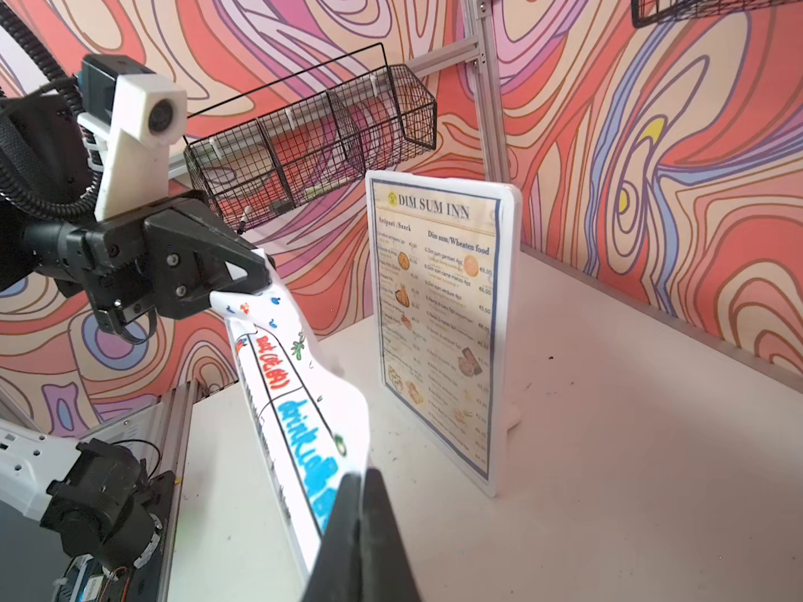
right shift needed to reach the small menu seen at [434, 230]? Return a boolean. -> true
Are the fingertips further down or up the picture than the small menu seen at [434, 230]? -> down
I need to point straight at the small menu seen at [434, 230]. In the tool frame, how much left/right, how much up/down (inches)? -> 2.7 to the right, 1.9 down
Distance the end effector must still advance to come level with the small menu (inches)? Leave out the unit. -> 12.1
